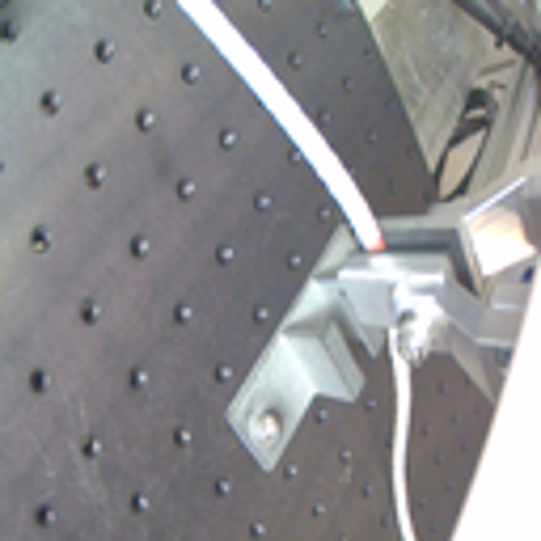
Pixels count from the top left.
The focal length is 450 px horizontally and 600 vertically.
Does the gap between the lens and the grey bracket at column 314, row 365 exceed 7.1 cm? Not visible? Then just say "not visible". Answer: Yes
